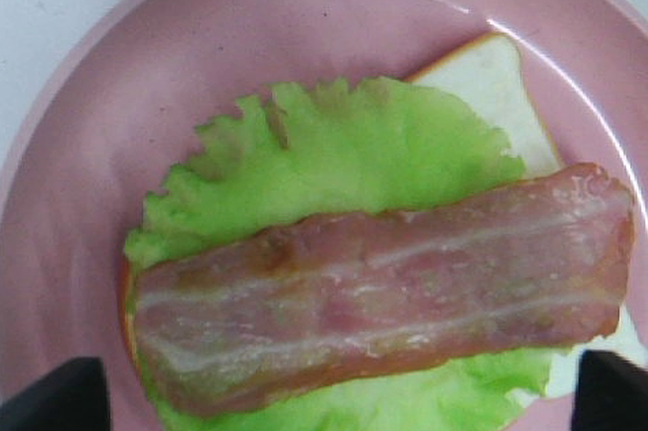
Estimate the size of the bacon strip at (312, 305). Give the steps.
Actual size ≈ 12.3 cm
Endpoints: (136, 342), (631, 241)
Apparent size = √((631 − 136)² + (342 − 241)²) = 505 px
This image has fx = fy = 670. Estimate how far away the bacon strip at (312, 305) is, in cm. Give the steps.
Depth = focal length × actual size ÷ apparent size = 670 × 12.3 ÷ 505 = 16.3 cm
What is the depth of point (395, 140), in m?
0.178
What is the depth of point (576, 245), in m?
0.163
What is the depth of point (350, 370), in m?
0.163
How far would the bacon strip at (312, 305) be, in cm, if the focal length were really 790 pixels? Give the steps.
Depth = focal length × actual size ÷ apparent size = 790 × 12.3 ÷ 505 = 19.2 cm
